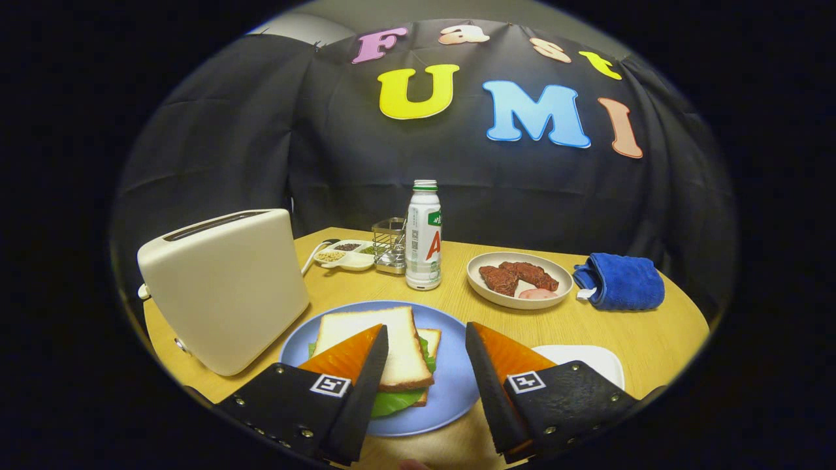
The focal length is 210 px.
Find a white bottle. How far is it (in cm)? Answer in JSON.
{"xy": [423, 239], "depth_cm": 34.1}
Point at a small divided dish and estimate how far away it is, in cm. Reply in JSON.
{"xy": [346, 256], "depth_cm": 47.3}
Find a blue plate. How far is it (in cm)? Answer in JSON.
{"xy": [456, 378], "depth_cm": 17.4}
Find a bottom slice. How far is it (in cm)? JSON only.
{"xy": [431, 343], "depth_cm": 21.6}
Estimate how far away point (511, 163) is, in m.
0.596
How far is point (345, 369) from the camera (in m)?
0.083
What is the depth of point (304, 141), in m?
0.743
